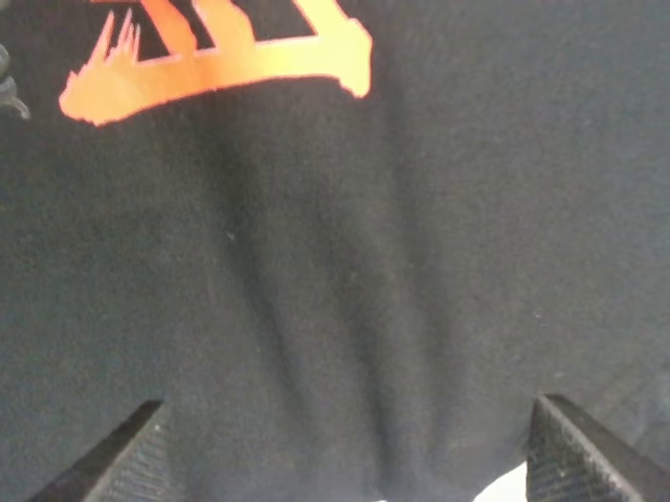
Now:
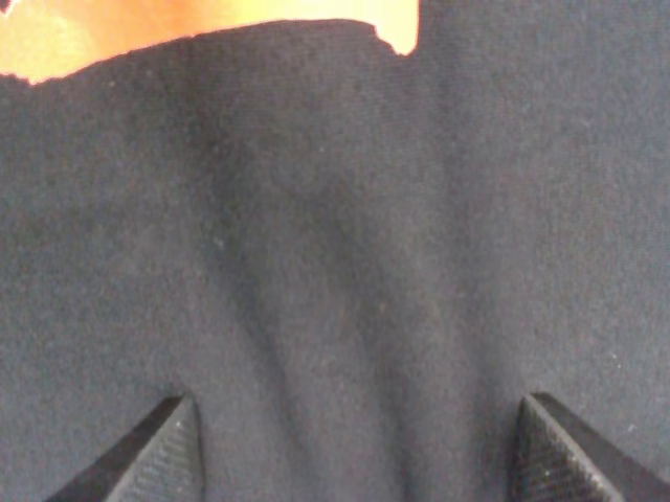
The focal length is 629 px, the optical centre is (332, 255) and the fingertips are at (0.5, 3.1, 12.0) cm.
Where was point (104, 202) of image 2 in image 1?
[147, 208]
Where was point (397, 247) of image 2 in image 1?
[362, 230]
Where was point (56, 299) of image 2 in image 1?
[109, 282]
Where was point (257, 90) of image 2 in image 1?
[259, 124]
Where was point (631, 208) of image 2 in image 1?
[539, 201]
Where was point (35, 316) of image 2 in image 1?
[92, 296]
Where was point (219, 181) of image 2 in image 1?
[231, 189]
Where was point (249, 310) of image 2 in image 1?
[253, 287]
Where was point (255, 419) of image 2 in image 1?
[258, 374]
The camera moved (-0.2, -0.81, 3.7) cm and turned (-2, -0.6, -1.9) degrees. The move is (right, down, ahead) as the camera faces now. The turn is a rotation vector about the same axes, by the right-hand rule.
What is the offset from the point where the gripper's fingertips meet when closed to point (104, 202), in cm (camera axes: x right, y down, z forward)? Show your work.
Same point in image 1: (147, 208)
Lens distortion: small
With the camera's turn undone = (147, 208) rotated by (2, 0.6, 1.9) degrees = (156, 180)
Parallax in x = 156 − 104 = 52 px
Pixels from centre = 156 − 332 = -176 px
Depth = (focal length × move right − pixels from centre × move ahead) ÷ parallax = (629 × (-0.2) − (-176) × 3.7) ÷ 52 = (-125.8 − (-651.2)) ÷ 52 = 525.4 ÷ 52 = 10.1 cm
Right of the camera = (x − centre x) × depth ÷ focal length = (104 − 332) × 10.1 ÷ 629 = -3.7 cm
Down from the camera = (y − centre y) × depth ÷ focal length = (202 − 255) × 10.1 ÷ 629 = -0.9 cm
Offset = (right, down, depth) − fingertips = (-3.7, -0.9, 10.1) − (0.5, 3.1, 12.0) = (-4.2, -4.0, -1.9) cm
Is that point where the fingertips would close? no
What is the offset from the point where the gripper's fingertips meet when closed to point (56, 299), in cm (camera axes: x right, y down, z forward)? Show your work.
Same point in image 1: (109, 282)
Lens distortion: small
With the camera's turn undone = (109, 282) rotated by (2, 0.6, 1.9) degrees = (116, 253)
Parallax in x = 116 − 56 = 60 px
Pixels from centre = 116 − 332 = -216 px
Depth = (focal length × move right − pixels from centre × move ahead) ÷ parallax = (629 × (-0.2) − (-216) × 3.7) ÷ 60 = (-125.8 − (-799.2)) ÷ 60 = 673.4 ÷ 60 = 11.2 cm
Right of the camera = (x − centre x) × depth ÷ focal length = (56 − 332) × 11.2 ÷ 629 = -4.9 cm
Down from the camera = (y − centre y) × depth ÷ focal length = (299 − 255) × 11.2 ÷ 629 = 0.8 cm
Offset = (right, down, depth) − fingertips = (-4.9, 0.8, 11.2) − (0.5, 3.1, 12.0) = (-5.4, -2.3, -0.8) cm
Is that point where the fingertips would close? no
